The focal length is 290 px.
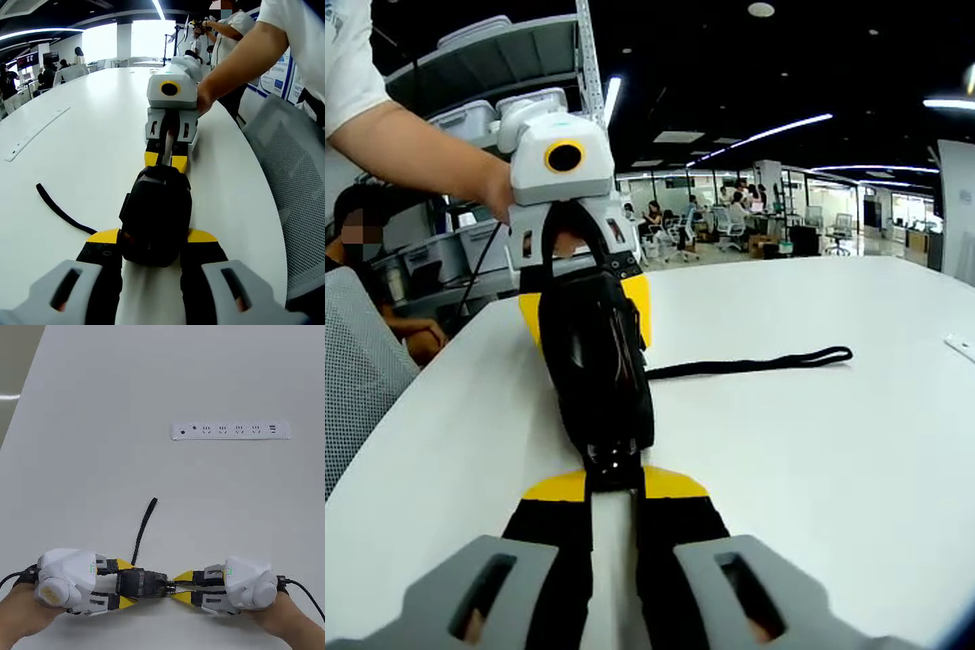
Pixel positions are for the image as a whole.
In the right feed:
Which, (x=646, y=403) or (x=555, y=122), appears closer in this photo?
(x=646, y=403)

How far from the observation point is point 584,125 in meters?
0.164

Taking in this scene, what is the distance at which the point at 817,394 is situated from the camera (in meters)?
0.165

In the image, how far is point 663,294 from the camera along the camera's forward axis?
0.400m

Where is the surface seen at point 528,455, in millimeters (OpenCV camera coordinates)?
(-67, 73, 138)

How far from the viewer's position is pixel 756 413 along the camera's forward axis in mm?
158

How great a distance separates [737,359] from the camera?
0.721 ft

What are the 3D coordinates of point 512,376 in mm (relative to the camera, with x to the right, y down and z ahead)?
(-117, 44, 222)

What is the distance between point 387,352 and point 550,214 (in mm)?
235

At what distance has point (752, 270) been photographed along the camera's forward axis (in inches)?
19.73

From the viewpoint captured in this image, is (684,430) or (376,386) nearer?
(684,430)

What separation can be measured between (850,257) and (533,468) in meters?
0.830

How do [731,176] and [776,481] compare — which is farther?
[731,176]

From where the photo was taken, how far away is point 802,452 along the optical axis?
123 millimetres

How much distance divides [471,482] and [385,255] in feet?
5.218

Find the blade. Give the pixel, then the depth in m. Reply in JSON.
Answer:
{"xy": [611, 468], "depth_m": 0.111}

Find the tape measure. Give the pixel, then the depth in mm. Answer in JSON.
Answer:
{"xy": [593, 352], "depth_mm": 125}

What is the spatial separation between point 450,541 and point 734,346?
0.244 metres

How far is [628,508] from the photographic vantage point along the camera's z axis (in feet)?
0.348
